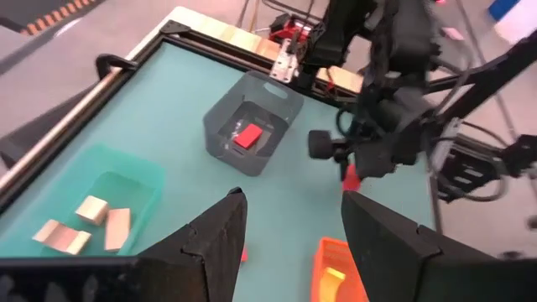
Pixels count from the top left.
- After the tan block at (92, 210) and the red block at (245, 139) trade places, the red block at (245, 139) ends up on which side of where it started in the image, right or left?
- left
- If the picture were mirrored horizontally, on which side of the red block at (245, 139) would the tan block at (92, 210) show up, left or right?
- right
- If this photo were flipped upside down, would the tan block at (92, 210) appear above the red block at (245, 139)?
- yes
- A scanner reads this picture one horizontal line at a time, beginning with the top line. Which of the tan block at (92, 210) or the red block at (245, 139) does it reach first?
- the red block
